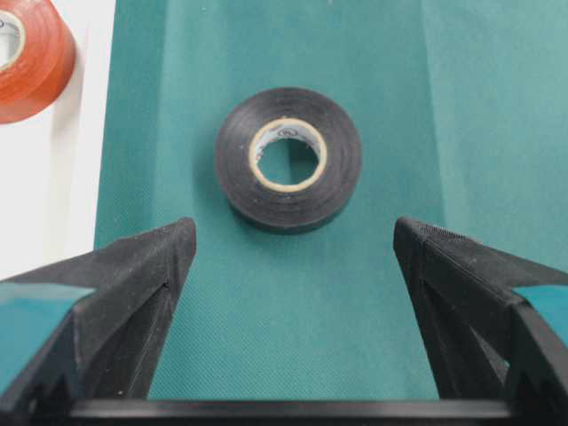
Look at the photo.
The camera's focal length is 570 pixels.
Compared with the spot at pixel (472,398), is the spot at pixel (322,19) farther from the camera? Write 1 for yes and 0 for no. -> 1
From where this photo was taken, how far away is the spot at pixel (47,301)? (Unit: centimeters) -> ~9.9 cm
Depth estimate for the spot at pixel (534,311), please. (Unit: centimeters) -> ~9.0 cm
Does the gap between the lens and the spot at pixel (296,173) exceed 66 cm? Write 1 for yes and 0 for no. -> 0
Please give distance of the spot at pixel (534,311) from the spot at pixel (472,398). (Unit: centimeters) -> ~3.8 cm
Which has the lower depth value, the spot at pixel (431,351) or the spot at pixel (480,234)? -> the spot at pixel (431,351)
